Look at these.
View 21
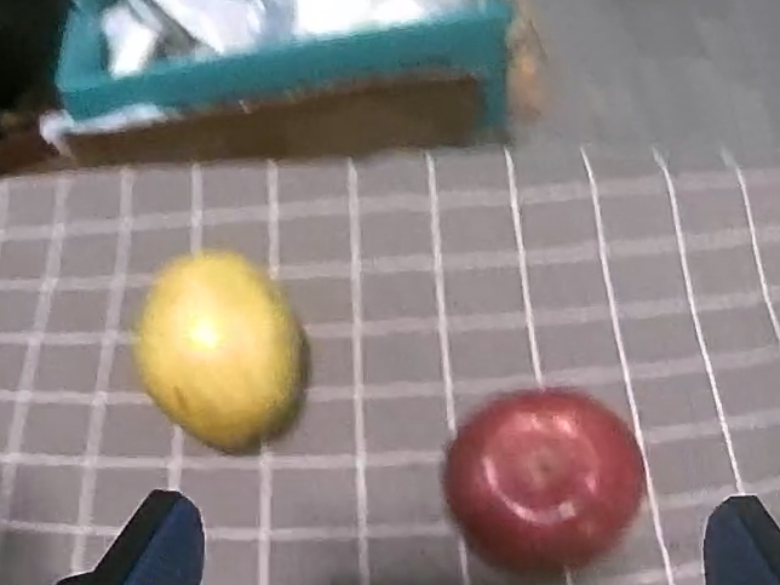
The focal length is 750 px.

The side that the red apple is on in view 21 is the right.
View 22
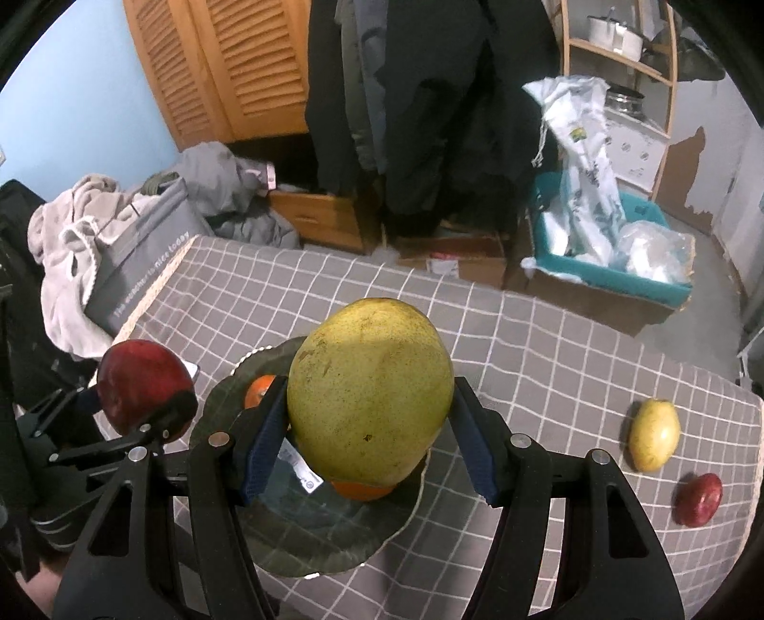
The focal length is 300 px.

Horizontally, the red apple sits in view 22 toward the left.
